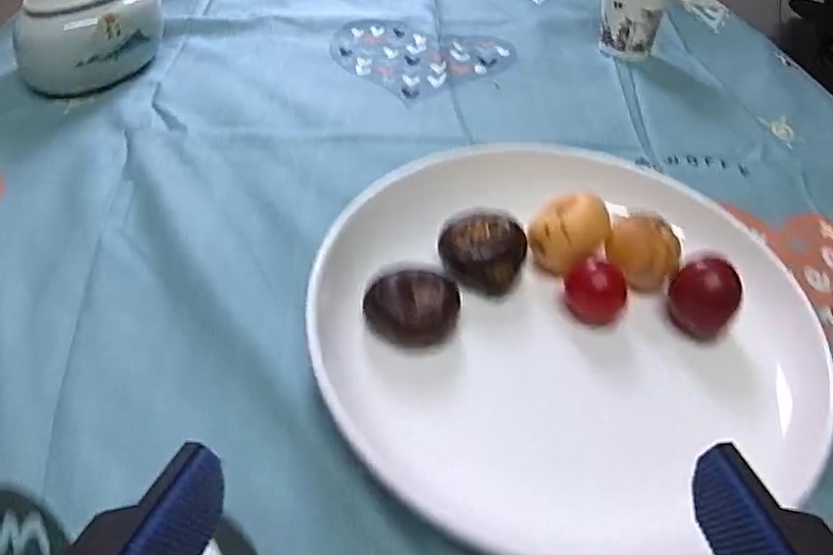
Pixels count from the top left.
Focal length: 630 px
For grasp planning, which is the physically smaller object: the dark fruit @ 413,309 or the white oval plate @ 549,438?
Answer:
The dark fruit.
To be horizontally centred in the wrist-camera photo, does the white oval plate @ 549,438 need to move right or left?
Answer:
Left.
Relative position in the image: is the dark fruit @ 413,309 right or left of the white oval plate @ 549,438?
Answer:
Left.
